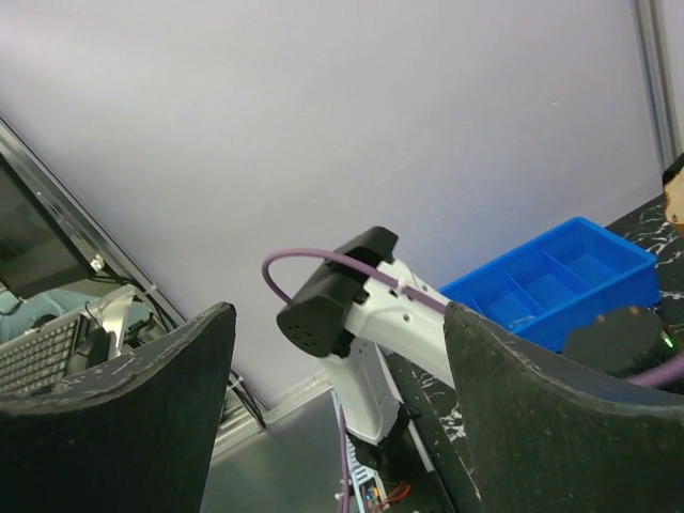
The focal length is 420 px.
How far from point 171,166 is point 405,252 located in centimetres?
46.3

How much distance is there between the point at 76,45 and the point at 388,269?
60.9cm

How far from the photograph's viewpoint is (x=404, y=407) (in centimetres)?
57.3

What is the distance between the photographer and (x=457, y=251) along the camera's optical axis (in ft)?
2.85

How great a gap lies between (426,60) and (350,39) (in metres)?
0.14

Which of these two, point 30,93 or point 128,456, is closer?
point 128,456

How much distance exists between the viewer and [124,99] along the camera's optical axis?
65.4cm

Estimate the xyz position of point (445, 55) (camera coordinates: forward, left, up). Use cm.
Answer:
(71.1, -16.9, 35.2)

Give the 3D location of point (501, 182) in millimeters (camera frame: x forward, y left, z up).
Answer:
(823, -307, 156)

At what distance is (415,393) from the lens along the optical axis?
76.4 cm

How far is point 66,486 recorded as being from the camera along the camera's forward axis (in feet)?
0.20

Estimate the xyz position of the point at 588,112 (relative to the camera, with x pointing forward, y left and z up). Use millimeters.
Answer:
(797, -466, 286)

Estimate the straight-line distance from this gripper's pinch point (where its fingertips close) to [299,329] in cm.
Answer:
23.4

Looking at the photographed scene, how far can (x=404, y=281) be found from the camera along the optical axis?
1.120 feet

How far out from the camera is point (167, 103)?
0.67 m

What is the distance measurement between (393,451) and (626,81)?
0.79m

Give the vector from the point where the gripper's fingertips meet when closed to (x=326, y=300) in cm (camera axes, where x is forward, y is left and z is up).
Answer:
(17.7, 1.4, -1.1)

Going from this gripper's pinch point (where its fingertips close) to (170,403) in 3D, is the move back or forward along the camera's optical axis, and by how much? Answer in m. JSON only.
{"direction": "back", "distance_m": 0.057}

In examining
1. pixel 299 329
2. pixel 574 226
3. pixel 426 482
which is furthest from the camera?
pixel 574 226

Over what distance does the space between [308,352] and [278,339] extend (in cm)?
50.0

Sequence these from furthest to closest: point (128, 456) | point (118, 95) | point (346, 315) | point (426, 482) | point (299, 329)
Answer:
point (118, 95) > point (426, 482) > point (299, 329) > point (346, 315) > point (128, 456)

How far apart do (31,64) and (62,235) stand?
266 millimetres

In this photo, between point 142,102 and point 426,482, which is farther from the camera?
point 142,102

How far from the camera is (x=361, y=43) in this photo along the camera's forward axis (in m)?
0.68

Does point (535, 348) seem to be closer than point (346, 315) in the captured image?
Yes

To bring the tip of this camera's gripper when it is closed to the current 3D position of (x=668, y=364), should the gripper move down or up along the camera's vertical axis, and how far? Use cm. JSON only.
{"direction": "down", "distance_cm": 3.7}

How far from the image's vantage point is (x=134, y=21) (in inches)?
24.24
